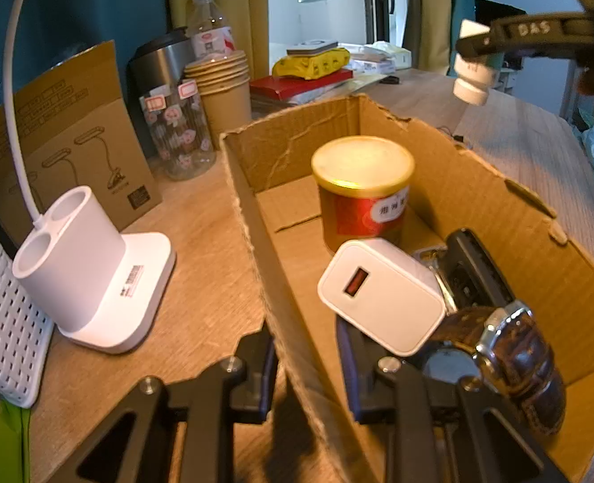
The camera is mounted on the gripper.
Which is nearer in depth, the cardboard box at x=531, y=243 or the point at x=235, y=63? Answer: the cardboard box at x=531, y=243
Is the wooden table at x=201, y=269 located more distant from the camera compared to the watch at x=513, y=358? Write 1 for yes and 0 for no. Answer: 1
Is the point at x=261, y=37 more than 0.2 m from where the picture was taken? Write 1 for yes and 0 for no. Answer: 1
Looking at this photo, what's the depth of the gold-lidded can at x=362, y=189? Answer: 0.122 m
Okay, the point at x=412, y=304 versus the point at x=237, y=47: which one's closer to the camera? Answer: the point at x=412, y=304
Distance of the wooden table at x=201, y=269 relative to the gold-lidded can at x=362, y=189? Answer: 0.126 m
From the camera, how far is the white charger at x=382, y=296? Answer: 0.094 m
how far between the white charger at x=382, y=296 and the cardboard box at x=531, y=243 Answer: 0.088 m
